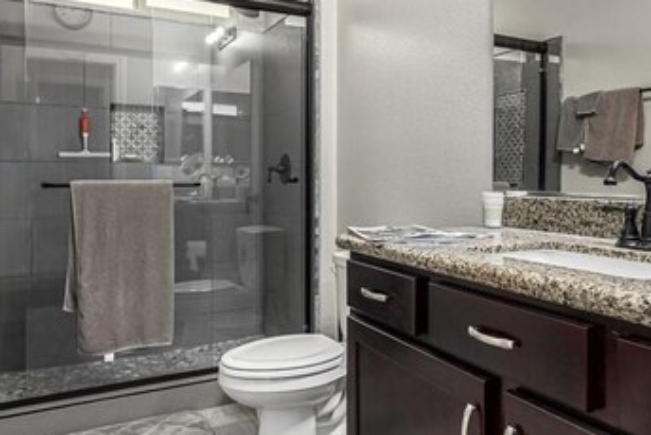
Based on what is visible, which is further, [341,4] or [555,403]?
[341,4]

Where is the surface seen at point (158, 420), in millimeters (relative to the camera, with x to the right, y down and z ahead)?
(-697, 849, 2571)

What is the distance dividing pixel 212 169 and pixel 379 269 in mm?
1716

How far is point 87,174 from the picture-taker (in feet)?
9.14

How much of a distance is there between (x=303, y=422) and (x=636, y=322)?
1542 mm

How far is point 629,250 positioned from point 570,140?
423mm

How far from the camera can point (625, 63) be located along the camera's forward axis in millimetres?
1373

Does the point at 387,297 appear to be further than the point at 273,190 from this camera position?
No

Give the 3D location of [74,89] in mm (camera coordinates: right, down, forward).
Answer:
(-1190, -621, 2795)

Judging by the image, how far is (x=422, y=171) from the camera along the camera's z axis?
6.93 feet

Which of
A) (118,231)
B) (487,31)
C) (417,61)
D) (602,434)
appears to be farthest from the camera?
(118,231)

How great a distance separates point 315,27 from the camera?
2729mm

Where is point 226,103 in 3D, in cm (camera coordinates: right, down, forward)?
(-50, -60, 296)

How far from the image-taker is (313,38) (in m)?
2.75

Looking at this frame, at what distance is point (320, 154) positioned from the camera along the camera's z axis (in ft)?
9.14

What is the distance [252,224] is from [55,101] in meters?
1.10

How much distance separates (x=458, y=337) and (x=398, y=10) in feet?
4.91

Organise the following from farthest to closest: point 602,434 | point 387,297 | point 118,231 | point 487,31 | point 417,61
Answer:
point 118,231 → point 417,61 → point 487,31 → point 387,297 → point 602,434

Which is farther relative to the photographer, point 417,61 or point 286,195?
point 286,195

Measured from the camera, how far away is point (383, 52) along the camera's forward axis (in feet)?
7.64

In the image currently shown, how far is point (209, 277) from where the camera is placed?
2.98 metres

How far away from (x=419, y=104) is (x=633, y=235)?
102cm

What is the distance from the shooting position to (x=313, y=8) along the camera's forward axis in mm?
2729
